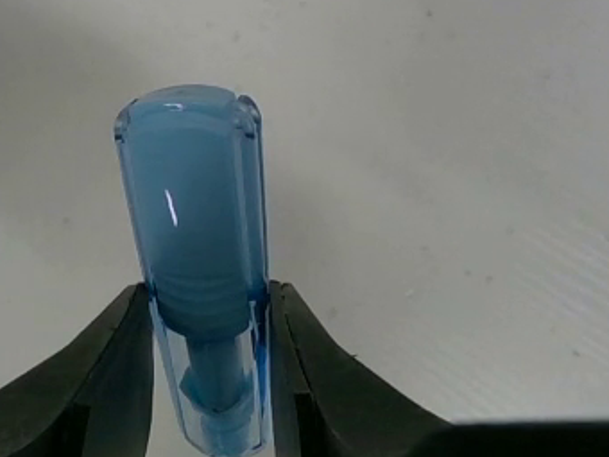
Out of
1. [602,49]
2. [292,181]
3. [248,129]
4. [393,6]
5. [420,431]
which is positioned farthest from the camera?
[292,181]

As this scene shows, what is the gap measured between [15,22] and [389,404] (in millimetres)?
297

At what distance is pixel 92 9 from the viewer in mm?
299

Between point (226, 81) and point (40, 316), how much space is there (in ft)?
0.48

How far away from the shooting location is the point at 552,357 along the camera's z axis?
0.24 m

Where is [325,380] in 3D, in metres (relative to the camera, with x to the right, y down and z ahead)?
(0.002, 0.020, 0.092)

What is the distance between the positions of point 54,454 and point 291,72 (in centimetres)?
21.5

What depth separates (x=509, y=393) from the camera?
0.807 ft

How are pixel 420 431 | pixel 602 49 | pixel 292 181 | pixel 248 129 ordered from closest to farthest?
pixel 420 431
pixel 248 129
pixel 602 49
pixel 292 181

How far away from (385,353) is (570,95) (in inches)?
4.24

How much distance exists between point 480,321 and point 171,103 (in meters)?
0.16

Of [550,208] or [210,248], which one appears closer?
[210,248]

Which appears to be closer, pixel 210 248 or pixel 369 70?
pixel 210 248

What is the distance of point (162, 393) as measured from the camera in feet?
0.99

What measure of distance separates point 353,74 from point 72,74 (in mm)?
131

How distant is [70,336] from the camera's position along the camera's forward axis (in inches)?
12.59

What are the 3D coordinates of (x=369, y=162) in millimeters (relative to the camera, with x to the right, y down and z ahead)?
(23, -24, 257)

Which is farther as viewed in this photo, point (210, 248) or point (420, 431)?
point (210, 248)

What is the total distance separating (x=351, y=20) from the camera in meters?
0.26

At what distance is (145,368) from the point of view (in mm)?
120

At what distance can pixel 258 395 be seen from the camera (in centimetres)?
15.6

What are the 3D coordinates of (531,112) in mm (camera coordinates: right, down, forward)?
(73, -38, 235)

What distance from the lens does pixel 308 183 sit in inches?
10.53
